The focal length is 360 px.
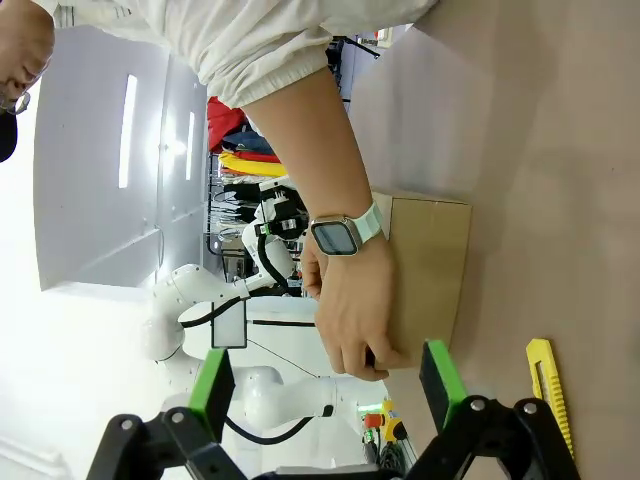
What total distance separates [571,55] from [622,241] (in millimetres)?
131

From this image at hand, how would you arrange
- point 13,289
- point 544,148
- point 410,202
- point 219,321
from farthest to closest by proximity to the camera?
1. point 13,289
2. point 219,321
3. point 410,202
4. point 544,148

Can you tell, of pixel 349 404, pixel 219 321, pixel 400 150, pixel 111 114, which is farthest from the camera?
pixel 111 114

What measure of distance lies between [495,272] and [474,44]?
235mm

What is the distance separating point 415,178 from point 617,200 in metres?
0.348

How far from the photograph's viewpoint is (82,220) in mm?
2375

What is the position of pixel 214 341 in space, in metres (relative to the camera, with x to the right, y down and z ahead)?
(-0.367, 0.323, 1.183)

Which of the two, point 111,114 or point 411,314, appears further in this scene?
point 111,114

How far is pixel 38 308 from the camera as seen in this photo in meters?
1.773

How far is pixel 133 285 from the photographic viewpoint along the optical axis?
3460mm

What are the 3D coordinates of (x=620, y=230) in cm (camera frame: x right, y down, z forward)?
(17.0, -1.0, 15.5)

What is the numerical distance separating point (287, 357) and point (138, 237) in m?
3.010

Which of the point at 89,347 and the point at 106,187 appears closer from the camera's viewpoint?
the point at 89,347

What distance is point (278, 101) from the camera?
0.329 metres

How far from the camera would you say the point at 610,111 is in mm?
154

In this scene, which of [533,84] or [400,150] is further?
[400,150]

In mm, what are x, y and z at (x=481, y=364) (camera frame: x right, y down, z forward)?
(149, 108, 300)

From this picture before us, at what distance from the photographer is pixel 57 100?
5.916 feet

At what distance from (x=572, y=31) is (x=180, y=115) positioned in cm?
509.7

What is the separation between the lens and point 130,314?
1.812m

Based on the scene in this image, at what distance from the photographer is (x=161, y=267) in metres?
4.358

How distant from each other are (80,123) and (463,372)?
2861 millimetres

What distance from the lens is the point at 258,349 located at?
4.035 feet
